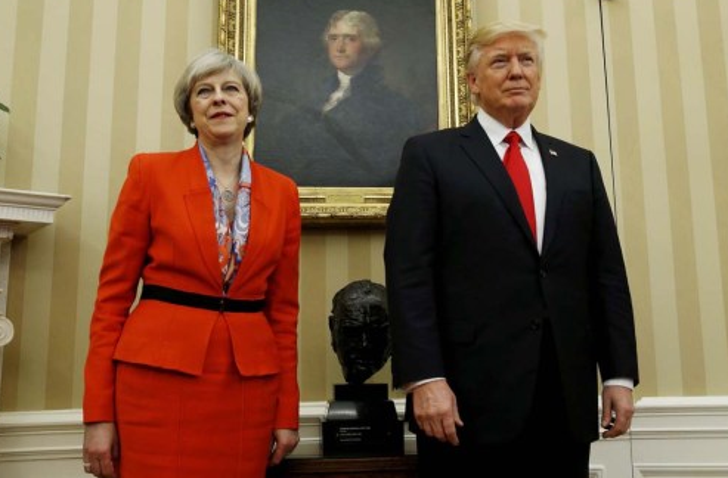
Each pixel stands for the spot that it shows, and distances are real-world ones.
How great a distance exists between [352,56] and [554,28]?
30.5 inches

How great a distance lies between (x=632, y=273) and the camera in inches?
105

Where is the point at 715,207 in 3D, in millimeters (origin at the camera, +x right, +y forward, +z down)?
(1288, 2703, -116)

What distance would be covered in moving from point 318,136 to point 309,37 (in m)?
0.37

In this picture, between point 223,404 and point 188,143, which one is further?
point 188,143

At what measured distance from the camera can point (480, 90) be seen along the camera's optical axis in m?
1.79

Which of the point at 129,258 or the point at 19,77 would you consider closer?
the point at 129,258

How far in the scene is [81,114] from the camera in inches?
103

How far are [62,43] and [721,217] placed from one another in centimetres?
244

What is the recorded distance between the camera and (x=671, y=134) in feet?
8.99

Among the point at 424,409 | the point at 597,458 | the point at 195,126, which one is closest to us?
the point at 424,409

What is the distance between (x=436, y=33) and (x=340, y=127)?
19.9 inches

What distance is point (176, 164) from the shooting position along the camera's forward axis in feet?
5.84

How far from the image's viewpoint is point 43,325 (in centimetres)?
250

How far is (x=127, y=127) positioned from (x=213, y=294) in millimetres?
1149

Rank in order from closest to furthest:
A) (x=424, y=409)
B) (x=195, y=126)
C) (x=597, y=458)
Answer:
(x=424, y=409)
(x=195, y=126)
(x=597, y=458)

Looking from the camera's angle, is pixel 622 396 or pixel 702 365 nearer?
pixel 622 396

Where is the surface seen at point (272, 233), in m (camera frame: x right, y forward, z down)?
(-0.22, 1.79, -0.01)

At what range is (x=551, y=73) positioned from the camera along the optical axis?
275 centimetres

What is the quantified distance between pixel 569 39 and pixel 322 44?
3.04 feet

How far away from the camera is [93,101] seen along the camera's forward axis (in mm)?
2615

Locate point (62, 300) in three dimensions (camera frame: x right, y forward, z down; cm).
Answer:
(-100, 251, 20)

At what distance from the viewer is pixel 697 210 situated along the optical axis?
8.87 feet
